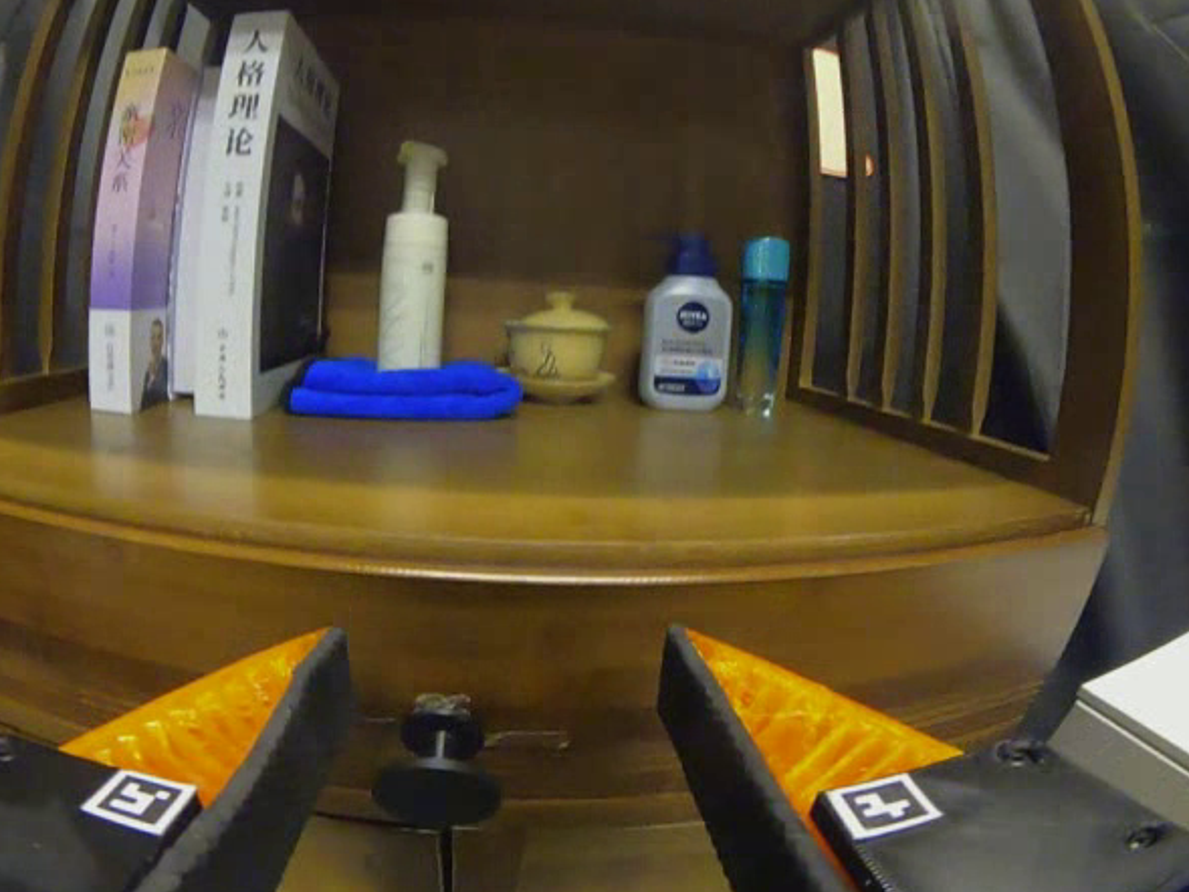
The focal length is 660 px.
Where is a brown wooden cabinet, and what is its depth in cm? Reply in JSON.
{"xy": [87, 576], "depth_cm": 17.5}
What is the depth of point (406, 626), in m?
0.179
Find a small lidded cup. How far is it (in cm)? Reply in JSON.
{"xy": [558, 350], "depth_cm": 43.6}
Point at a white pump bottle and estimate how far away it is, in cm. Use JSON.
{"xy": [412, 265], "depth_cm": 41.6}
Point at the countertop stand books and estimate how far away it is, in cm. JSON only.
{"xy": [229, 223], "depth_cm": 31.9}
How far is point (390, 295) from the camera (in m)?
0.420
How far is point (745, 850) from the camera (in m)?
0.074
